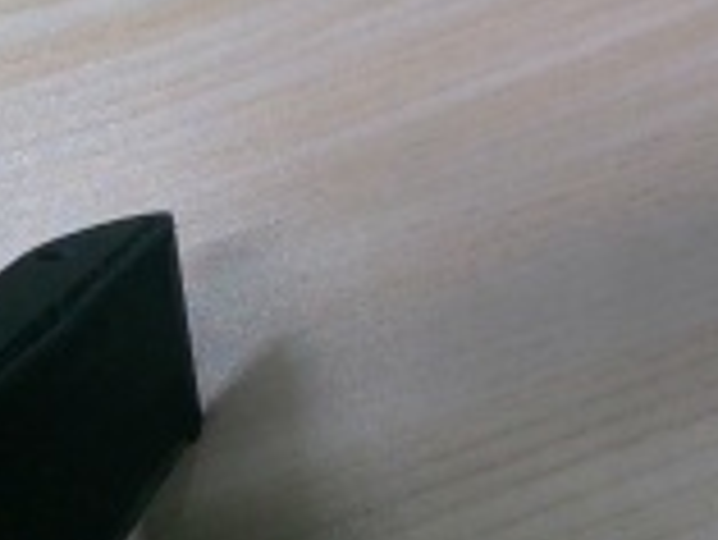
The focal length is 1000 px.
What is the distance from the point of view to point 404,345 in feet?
0.340

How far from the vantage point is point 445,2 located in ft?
0.392

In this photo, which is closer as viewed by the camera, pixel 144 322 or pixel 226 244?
pixel 144 322

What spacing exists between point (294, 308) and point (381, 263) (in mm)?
10

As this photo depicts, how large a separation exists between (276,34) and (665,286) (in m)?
0.055

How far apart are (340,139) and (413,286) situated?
2.0 cm

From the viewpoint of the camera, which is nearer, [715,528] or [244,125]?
[715,528]

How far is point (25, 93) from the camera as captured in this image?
4.91 inches

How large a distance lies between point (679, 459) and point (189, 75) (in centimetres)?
7.1

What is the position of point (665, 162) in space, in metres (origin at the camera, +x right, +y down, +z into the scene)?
(0.034, -0.012, 0.106)

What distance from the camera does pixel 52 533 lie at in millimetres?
76

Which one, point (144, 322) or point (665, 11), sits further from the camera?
point (665, 11)

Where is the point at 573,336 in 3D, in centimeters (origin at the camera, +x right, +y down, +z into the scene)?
(2.2, 0.7, 10.0)

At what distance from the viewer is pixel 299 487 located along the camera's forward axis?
0.100 m

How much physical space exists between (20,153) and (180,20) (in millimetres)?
24

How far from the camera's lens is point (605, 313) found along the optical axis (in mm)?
101

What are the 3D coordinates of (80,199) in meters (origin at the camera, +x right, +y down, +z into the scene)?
(-0.030, -0.008, 0.118)

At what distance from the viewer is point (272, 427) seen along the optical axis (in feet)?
0.338

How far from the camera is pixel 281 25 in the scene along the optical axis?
0.122 meters

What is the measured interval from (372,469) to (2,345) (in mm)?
39

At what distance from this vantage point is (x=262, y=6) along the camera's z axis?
124 mm
